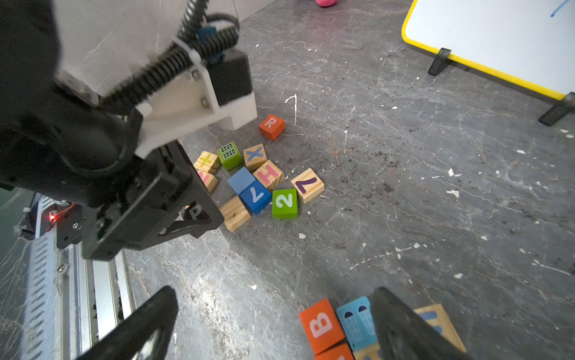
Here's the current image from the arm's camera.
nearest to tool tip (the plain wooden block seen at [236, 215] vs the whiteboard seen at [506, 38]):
plain wooden block
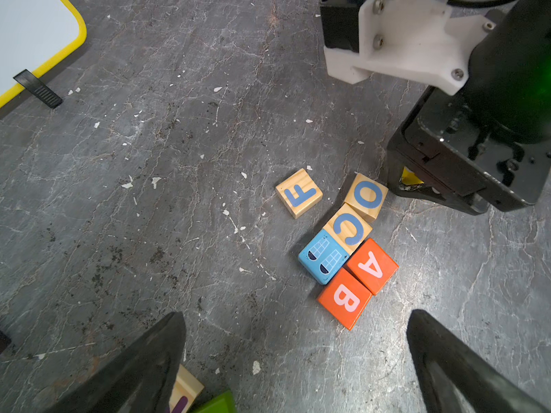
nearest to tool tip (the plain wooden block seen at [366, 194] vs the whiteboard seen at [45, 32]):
plain wooden block
